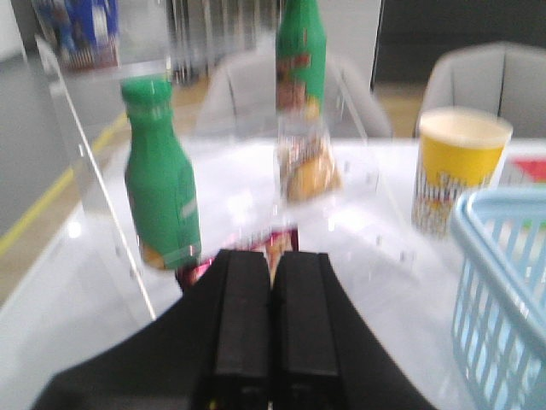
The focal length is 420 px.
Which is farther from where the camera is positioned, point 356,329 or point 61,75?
point 61,75

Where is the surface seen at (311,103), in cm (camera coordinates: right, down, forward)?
(5.0, -10.8, 54.9)

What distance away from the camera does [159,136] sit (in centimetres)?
37.0

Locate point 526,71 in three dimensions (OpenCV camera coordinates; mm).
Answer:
(627, -284, 1045)

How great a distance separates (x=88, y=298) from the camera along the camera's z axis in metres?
0.550

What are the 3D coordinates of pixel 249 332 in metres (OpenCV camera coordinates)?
(-0.005, 0.028, 0.081)

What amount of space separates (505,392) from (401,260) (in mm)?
260

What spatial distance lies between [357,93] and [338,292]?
1.008 m

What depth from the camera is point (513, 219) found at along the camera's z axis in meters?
0.433

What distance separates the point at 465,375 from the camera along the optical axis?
1.455ft

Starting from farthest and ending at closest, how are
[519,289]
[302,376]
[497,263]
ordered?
[497,263], [519,289], [302,376]

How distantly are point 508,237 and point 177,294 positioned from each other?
0.405 meters

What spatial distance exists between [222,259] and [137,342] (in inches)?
1.52

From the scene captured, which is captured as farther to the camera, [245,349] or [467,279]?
[467,279]

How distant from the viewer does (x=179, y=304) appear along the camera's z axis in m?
0.086

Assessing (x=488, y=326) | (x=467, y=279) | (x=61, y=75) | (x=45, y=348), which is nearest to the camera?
(x=488, y=326)

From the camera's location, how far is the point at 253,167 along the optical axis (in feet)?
2.795

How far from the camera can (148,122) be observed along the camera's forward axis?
0.360m

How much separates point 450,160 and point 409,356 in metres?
0.262

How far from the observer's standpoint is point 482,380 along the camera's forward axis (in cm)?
40.3

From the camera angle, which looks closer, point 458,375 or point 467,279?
point 467,279

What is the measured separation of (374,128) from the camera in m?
1.013

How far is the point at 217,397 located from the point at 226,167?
78.9 centimetres
